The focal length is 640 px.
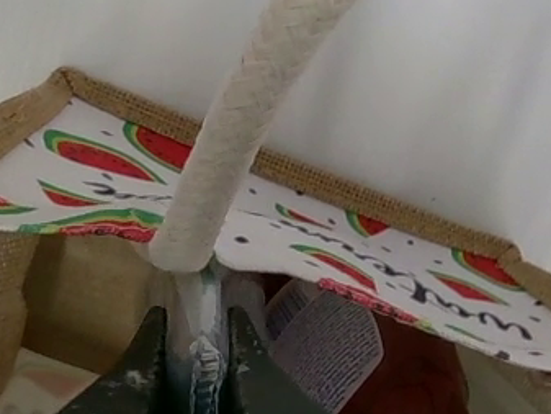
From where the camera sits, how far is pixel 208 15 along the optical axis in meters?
0.26

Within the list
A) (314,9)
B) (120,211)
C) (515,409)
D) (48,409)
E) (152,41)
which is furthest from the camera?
(152,41)

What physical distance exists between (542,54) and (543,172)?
51mm

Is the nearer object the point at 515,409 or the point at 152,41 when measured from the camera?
the point at 515,409

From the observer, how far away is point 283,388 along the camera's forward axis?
0.315 feet

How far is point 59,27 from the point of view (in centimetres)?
25.1

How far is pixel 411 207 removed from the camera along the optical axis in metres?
0.28

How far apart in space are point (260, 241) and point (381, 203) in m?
0.13

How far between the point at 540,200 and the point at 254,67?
9.81 inches

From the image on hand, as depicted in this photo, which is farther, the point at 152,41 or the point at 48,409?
the point at 152,41

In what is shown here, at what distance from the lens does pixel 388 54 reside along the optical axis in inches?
10.77

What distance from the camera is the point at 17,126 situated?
0.539 feet

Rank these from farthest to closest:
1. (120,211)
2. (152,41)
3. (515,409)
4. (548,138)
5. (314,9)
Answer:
1. (548,138)
2. (152,41)
3. (515,409)
4. (120,211)
5. (314,9)

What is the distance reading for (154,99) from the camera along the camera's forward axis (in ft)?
0.86

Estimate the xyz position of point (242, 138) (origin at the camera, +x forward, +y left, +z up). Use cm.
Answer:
(8.8, 0.5, 0.9)

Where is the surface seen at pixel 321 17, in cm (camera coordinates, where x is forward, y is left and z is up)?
(7.9, -0.5, 2.3)

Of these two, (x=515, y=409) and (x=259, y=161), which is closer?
(x=515, y=409)

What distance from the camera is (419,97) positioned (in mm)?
279

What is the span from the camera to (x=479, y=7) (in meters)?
0.28

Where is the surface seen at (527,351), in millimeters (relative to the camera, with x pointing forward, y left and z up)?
(167, -63, -37)

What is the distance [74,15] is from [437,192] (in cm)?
17.0

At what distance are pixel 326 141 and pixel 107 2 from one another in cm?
10.6

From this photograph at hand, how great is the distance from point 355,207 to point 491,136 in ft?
0.23
